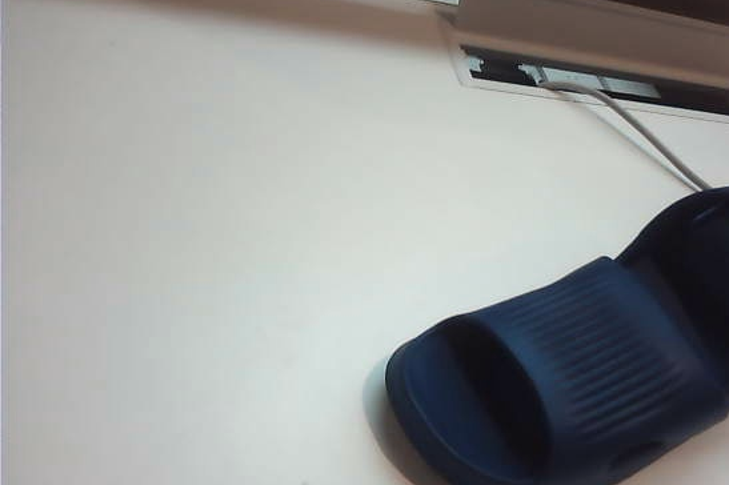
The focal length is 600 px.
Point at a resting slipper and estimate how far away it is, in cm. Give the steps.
Location: (537, 397)
Edges: (599, 259), (689, 435)
Span in the image = √((689 − 599)² + (435 − 259)²) = 198 px
Real span ≈ 10.4 cm
Depth = focal length × real span / span in the image = 600 × 10.4 / 198 = 31.5 cm
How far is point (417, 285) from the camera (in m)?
0.382
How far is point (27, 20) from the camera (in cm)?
44.4
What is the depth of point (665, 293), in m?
0.356
